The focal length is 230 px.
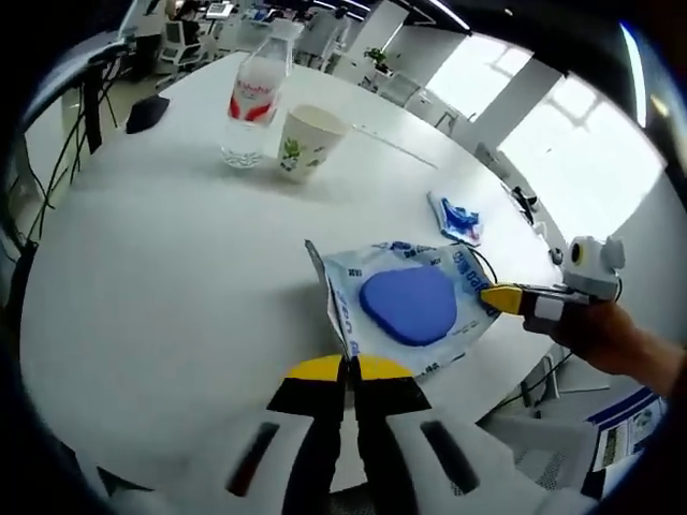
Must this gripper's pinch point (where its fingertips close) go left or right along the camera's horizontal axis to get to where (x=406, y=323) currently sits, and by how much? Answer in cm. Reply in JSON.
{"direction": "right", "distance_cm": 4.8}

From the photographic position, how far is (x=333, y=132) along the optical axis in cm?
20.7

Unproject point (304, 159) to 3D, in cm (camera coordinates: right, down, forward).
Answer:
(-5.1, -10.6, 22.9)

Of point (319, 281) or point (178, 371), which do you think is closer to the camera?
point (178, 371)

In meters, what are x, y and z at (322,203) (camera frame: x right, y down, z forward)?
(-0.033, -0.063, 0.263)

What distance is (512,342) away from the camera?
12.15 inches

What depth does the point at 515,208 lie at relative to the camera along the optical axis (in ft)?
3.498

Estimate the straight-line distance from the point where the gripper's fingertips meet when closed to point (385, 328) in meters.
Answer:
0.054

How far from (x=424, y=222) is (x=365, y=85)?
323.8cm

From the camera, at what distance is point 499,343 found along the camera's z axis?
0.287 meters

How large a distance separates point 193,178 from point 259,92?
0.114m

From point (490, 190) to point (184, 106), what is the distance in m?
1.095

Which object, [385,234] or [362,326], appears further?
[385,234]

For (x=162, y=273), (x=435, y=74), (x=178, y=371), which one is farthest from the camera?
(x=435, y=74)

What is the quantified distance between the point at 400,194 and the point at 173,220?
332mm

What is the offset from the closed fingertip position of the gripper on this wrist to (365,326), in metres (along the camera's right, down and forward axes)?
(0.014, 0.002, 0.039)

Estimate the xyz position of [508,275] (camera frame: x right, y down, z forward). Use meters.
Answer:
(0.374, 0.045, 0.443)

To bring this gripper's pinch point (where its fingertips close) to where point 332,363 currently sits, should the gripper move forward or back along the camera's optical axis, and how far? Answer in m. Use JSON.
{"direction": "back", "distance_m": 0.027}

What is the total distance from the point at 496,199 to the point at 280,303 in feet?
3.287

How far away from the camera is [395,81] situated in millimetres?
2311

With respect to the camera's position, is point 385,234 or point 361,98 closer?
point 385,234

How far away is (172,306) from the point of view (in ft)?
0.417

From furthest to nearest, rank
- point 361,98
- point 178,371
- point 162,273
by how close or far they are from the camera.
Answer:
point 361,98, point 162,273, point 178,371

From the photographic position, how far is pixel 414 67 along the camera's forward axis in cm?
358.1

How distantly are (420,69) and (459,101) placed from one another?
63.20 inches

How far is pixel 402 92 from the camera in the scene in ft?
8.083

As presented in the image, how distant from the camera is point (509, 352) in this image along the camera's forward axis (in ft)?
0.949
